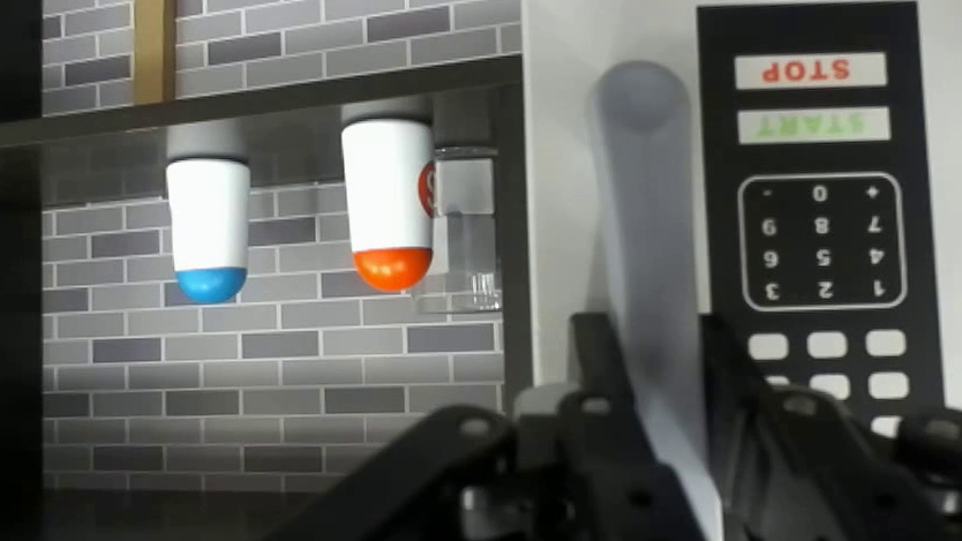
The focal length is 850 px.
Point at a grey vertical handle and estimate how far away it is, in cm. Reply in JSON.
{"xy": [637, 99], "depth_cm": 16.0}
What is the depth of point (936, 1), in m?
0.183
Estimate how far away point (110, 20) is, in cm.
44.8
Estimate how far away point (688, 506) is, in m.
0.096
